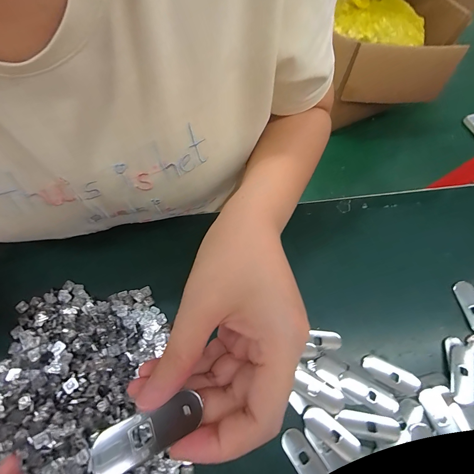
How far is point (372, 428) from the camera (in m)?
0.231
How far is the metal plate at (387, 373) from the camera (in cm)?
25.3
